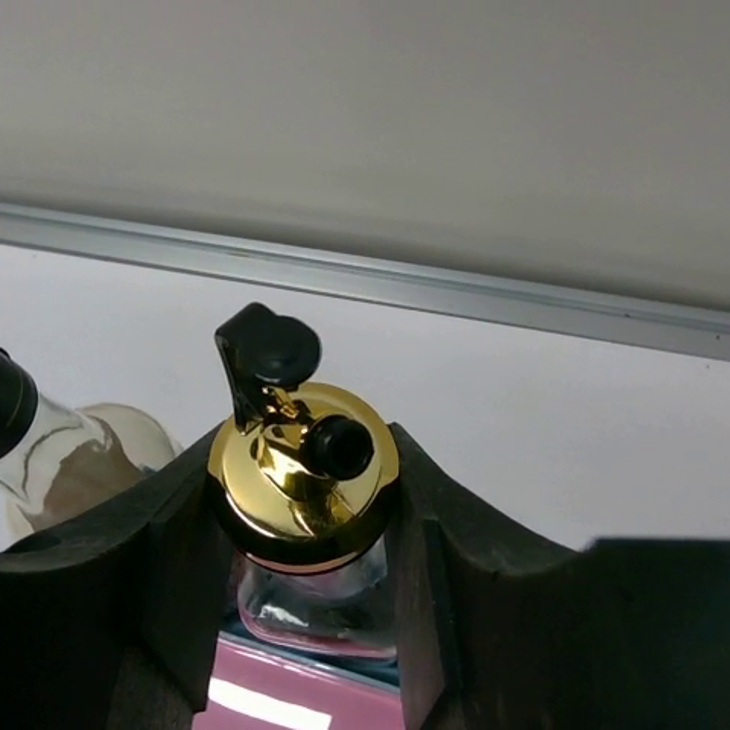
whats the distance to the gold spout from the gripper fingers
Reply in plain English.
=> The gap between the jaw tips and the gold spout is about 3.8 cm.
